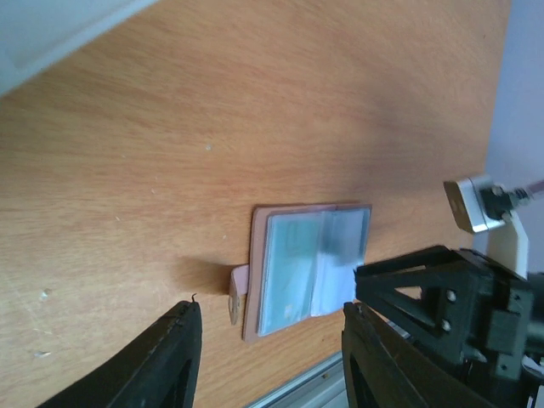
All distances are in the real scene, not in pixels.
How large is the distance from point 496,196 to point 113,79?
0.802 ft

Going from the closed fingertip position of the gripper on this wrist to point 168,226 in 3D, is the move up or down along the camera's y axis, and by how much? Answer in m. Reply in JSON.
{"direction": "up", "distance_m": 0.019}

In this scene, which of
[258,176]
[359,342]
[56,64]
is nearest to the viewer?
[359,342]

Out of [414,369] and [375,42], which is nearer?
[414,369]

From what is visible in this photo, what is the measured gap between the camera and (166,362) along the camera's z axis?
71 millimetres

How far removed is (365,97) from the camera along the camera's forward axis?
1.057ft

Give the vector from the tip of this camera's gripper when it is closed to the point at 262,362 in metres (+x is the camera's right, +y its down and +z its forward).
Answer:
(-0.006, 0.098, 0.176)

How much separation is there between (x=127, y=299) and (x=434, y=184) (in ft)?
1.456

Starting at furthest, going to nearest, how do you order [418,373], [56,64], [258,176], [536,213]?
[536,213] > [258,176] > [56,64] > [418,373]

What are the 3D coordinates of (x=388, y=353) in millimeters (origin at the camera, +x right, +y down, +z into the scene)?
(23, 30, 65)

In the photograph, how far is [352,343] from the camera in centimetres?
9.2

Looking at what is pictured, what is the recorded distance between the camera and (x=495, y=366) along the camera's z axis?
20.4 cm

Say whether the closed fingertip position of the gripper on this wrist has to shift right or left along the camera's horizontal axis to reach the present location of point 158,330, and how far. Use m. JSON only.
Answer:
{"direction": "left", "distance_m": 0.025}

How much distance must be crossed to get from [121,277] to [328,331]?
0.229 meters

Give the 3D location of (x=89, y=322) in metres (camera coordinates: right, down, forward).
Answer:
(-0.093, 0.063, 0.171)

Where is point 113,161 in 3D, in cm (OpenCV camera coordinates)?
(-7.9, -2.1, 16.8)

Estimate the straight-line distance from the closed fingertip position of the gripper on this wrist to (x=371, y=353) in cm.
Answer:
3.0

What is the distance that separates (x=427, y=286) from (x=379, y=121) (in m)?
0.183

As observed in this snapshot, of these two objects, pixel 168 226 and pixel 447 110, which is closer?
pixel 168 226

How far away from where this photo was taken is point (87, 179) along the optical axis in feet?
0.527

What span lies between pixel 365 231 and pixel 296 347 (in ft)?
0.436

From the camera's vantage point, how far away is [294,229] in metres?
0.262

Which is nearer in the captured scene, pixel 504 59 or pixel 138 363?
pixel 138 363

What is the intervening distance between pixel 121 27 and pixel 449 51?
1.458 ft

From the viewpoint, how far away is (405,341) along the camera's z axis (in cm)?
6.9

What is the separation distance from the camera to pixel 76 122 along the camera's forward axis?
6.07 inches

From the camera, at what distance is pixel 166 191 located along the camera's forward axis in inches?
7.50
